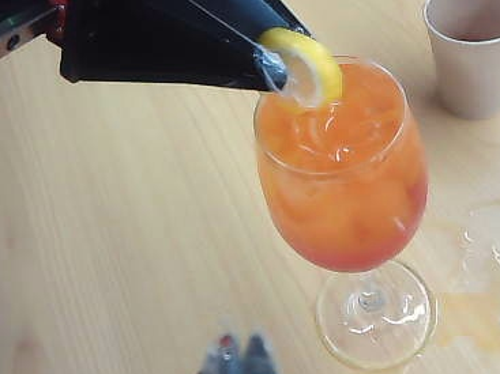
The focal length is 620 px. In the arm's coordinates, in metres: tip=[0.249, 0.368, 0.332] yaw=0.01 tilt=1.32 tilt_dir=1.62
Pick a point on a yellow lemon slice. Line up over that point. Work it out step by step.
Yellow lemon slice: at (307, 65)
Spot straight below the gripper: below the image
Gap right in the image ≈ -0.003 m
Gap up in the image ≈ 0.155 m
Image right, in the arm's axes = (cos(yaw), sin(yaw)) = (cos(0.01), sin(0.01)) = (1.000, 0.010)
Image up, in the arm's axes = (-sin(yaw), cos(yaw)) = (-0.010, 1.000)
Move = gap right × image right + gap up × image up = -0.003 × (1.000, 0.010) + 0.155 × (-0.010, 1.000) = (-0.005, 0.155) m
Goal = tip + move = (0.249, 0.368) + (-0.005, 0.155) = (0.244, 0.523) m
Distance to move = √((-0.005)² + 0.155²) = 0.155 m
Lined up to begin with (within 0.02 m)? 0.155 ≥ 0.02, so no
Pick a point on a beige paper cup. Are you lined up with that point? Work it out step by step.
Beige paper cup: at (478, 46)
Spot straight below the gripper: below the image
Gap right in the image ≈ 0.096 m
Gap up in the image ≈ 0.280 m
Image right, in the arm's axes = (cos(yaw), sin(yaw)) = (cos(0.01), sin(0.01)) = (1.000, 0.010)
Image up, in the arm's axes = (-sin(yaw), cos(yaw)) = (-0.010, 1.000)
Move = gap right × image right + gap up × image up = 0.096 × (1.000, 0.010) + 0.280 × (-0.010, 1.000) = (0.093, 0.281) m
Goal = tip + move = (0.249, 0.368) + (0.093, 0.281) = (0.342, 0.649) m
Distance to move = √(0.093² + 0.281²) = 0.296 m
Lined up (within 0.02 m)? 0.296 ≥ 0.02, so no
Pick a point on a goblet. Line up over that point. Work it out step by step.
Goblet: at (342, 176)
Spot straight below the gripper: below the image
Gap right in the image ≈ 0.009 m
Gap up in the image ≈ 0.106 m
Image right, in the arm's axes = (cos(yaw), sin(yaw)) = (cos(0.01), sin(0.01)) = (1.000, 0.010)
Image up, in the arm's axes = (-sin(yaw), cos(yaw)) = (-0.010, 1.000)
Move = gap right × image right + gap up × image up = 0.009 × (1.000, 0.010) + 0.106 × (-0.010, 1.000) = (0.008, 0.106) m
Goal = tip + move = (0.249, 0.368) + (0.008, 0.106) = (0.257, 0.474) m
Distance to move = √(0.008² + 0.106²) = 0.106 m
Lined up to begin with (within 0.02 m)? 0.106 ≥ 0.02, so no
